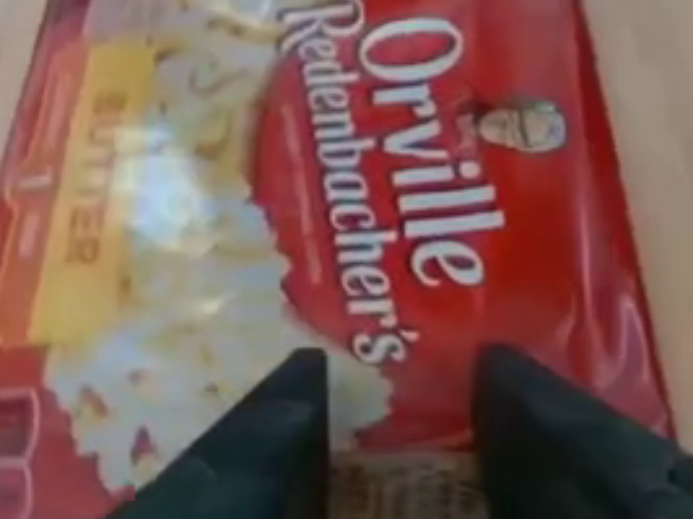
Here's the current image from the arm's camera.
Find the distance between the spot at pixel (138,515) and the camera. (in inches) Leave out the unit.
2.5

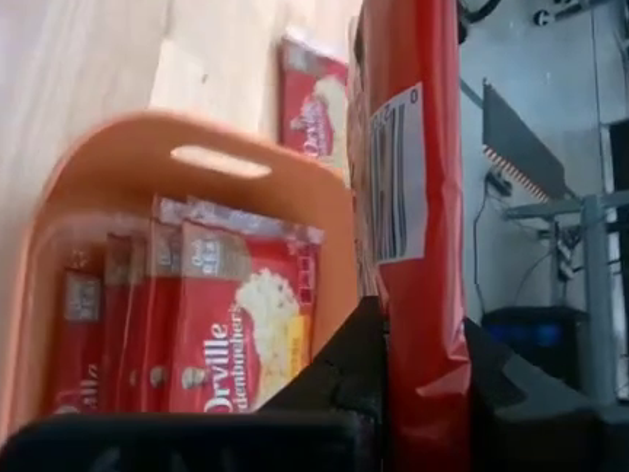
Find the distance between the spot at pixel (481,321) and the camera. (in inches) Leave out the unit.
95.0

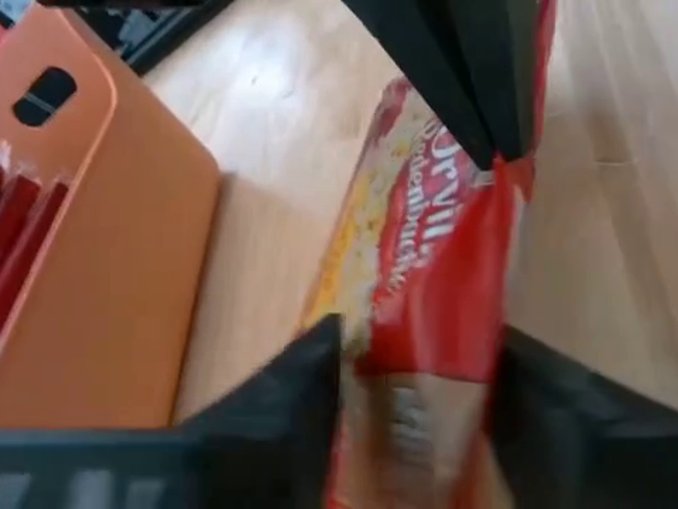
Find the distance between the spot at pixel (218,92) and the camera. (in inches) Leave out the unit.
14.7

